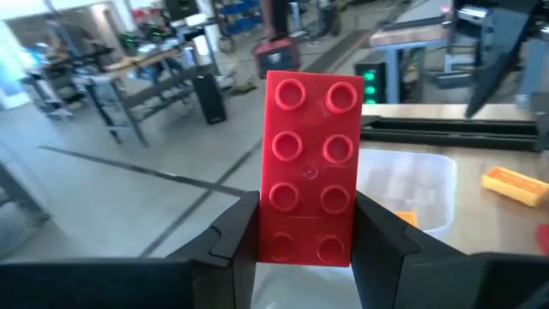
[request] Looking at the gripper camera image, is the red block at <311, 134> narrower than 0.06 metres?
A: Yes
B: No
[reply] A
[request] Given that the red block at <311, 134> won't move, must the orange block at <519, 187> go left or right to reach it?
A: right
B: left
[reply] B
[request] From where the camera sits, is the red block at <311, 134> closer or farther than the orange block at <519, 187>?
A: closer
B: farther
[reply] A
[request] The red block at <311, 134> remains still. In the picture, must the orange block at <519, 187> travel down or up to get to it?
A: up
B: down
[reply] A
